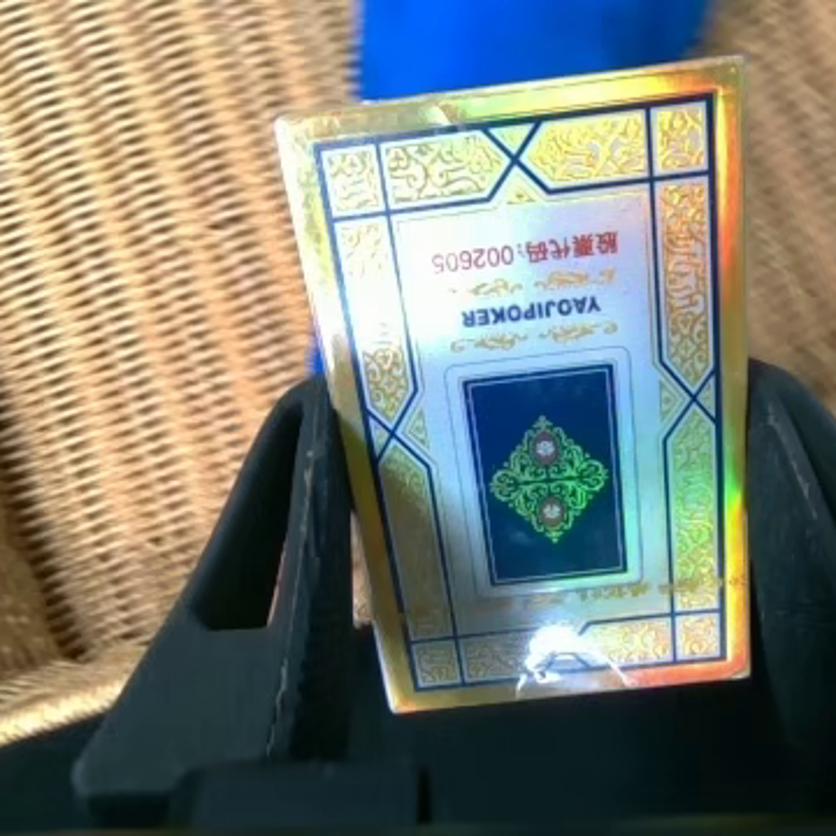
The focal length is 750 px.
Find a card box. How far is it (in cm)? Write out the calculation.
Pixel: (537, 395)
Opposite edges: (509, 87), (584, 690)
Size in the image = √((584 - 509)² + (690 - 87)²) = 608 px
Physical size ≈ 9.1 cm
Distance from the camera = focal length × physical size / size in the image = 750 × 9.1 / 608 = 11.2 cm
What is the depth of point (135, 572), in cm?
27.4
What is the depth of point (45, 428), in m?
0.281
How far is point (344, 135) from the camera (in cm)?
9.7
